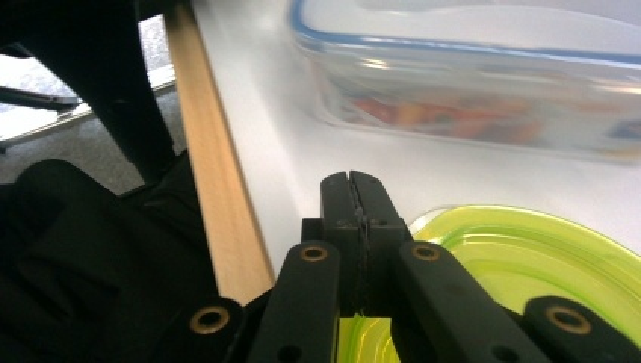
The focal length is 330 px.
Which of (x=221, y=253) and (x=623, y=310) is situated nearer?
(x=623, y=310)

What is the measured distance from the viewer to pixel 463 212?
0.147m

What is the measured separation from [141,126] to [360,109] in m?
0.322

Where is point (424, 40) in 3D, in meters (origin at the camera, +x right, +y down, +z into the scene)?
(0.042, -0.056, 0.131)

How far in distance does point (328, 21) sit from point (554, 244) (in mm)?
130

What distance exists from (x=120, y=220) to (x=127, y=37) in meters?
0.212

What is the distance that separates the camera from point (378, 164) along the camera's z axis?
184 millimetres

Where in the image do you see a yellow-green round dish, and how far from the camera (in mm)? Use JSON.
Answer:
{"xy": [531, 257], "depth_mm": 131}

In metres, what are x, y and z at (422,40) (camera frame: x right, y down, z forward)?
(0.041, -0.056, 0.131)

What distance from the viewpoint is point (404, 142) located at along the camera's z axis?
0.189 m

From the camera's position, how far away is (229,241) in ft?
0.569

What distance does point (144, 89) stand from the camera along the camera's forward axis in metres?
0.365

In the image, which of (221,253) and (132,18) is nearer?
(221,253)

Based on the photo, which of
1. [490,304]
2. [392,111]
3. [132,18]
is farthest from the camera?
[132,18]

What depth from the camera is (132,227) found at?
0.644 ft

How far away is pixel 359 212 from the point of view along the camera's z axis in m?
0.089

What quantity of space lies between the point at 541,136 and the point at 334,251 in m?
0.144

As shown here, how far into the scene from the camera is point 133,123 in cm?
38.4

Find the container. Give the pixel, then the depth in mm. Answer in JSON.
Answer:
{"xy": [470, 68], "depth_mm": 129}
